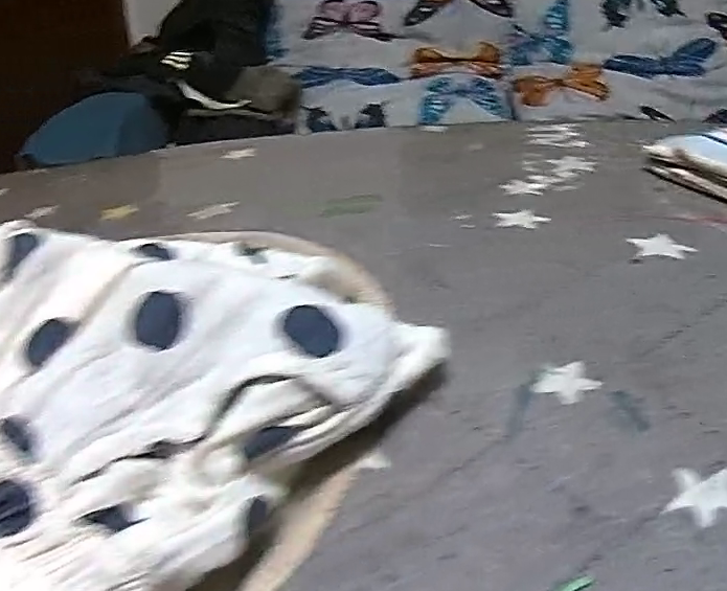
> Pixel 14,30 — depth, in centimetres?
The depth is 221.4cm.
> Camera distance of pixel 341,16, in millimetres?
Approximately 1844mm.
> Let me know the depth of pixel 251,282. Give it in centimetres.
Roughly 25.9cm from the viewpoint.
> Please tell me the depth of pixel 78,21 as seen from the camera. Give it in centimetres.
The depth is 217.0cm.
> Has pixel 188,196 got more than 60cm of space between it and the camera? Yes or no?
No.
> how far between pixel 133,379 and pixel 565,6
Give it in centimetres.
~172.3cm
